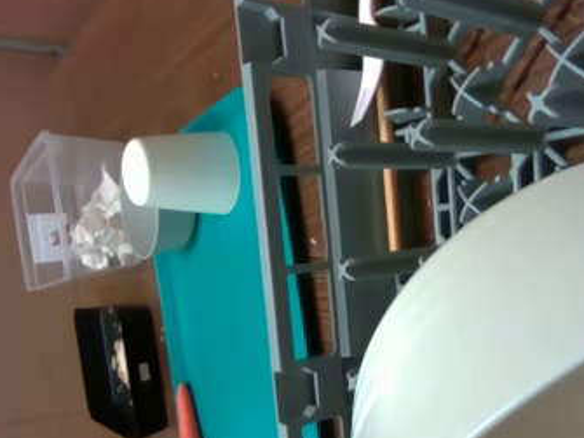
Q: Given a 10 centimeters finger opening, is the white cup at (x=183, y=164) too wide?
A: No
Q: From the white cup at (x=183, y=164), which vertical direction in the image leads to the teal tray at (x=210, y=274)? Say up or down.
A: Down
Q: which way would the white cup at (x=183, y=164) have to go, left or right, to be in the middle of the frame horizontally?
A: Right
